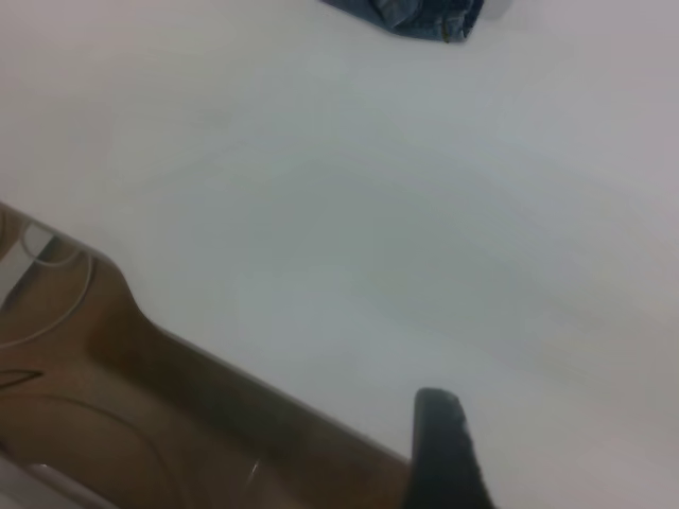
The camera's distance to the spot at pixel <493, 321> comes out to 0.413 m.
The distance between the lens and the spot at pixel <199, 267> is 0.425 m.
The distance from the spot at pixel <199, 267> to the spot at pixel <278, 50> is 0.185 m.
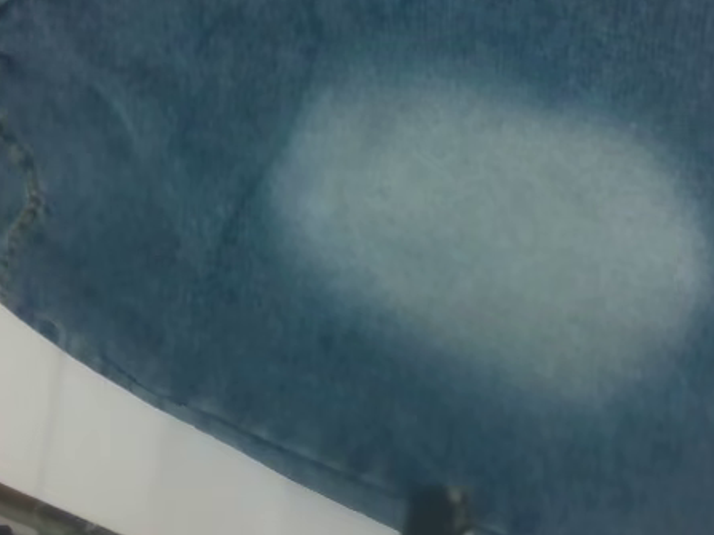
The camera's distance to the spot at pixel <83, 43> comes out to 0.467 m.
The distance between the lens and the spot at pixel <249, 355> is 0.402 m.
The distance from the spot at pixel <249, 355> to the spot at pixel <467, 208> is 0.111 m.
